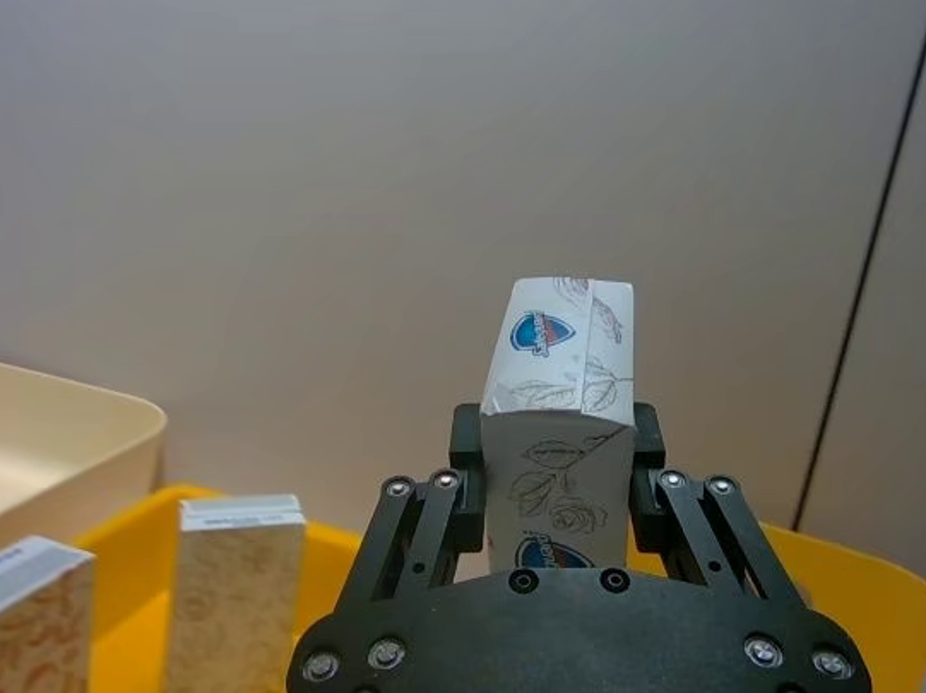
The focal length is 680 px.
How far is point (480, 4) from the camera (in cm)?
43.6
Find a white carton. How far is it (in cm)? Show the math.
Location: (558, 389)
Edge pixels: (481, 424), (632, 424)
Size in pixels = 632 - 481 = 151 px
Actual size ~ 3.4 cm
Distance from the camera = focal length * actual size / size in pixels = 680 * 3.4 / 151 = 15.3 cm
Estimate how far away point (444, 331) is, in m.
0.47
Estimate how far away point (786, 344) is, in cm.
42.6
